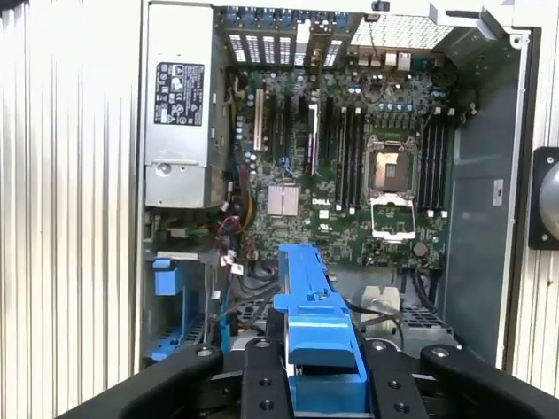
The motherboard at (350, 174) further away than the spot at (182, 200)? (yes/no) Yes
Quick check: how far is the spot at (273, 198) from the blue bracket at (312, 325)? 41 cm
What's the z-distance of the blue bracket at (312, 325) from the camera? 11 cm
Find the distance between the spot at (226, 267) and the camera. 48 cm
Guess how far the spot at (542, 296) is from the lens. 56 cm
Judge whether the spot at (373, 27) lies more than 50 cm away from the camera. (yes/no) No
